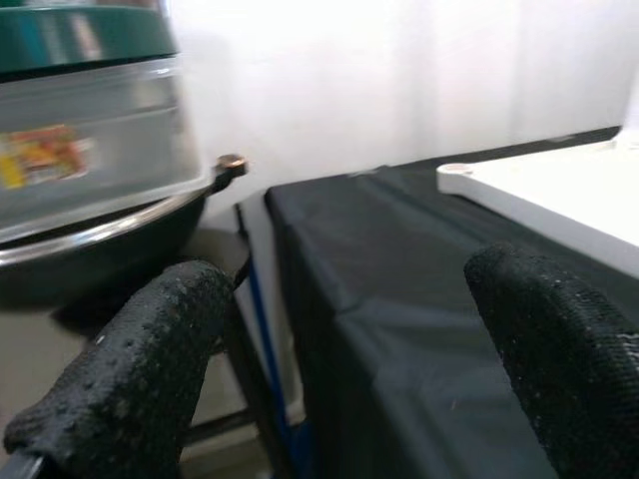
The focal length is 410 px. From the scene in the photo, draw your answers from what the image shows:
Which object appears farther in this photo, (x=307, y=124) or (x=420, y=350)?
(x=307, y=124)

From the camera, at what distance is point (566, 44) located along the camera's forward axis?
89.0 cm

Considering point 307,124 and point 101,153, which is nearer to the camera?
point 101,153

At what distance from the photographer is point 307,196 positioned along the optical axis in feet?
2.424

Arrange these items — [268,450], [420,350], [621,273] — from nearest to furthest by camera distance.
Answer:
[420,350], [621,273], [268,450]

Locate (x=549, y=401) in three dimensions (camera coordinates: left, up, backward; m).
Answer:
(-0.041, -0.029, -0.072)

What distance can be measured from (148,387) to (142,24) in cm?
47.8

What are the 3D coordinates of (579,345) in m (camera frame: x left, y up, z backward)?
(-0.042, -0.017, -0.065)

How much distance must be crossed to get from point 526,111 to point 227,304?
1.012 metres

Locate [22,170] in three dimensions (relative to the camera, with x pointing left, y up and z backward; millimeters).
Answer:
(317, 75, -430)

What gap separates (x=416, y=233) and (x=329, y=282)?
156 millimetres

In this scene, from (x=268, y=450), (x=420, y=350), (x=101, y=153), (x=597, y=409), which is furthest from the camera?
(x=268, y=450)

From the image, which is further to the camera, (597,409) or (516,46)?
(516,46)

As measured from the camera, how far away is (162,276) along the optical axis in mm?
84

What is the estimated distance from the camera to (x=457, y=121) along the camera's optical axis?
0.890 meters

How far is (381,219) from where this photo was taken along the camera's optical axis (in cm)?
58.4

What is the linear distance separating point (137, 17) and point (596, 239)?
0.529m

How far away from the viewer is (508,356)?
8.5 cm

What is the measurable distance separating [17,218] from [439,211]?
20.85 inches

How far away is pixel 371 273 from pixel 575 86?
838mm

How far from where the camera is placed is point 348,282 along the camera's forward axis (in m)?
0.423

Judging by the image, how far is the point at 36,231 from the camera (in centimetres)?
45.1

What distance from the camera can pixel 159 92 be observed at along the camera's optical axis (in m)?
0.464
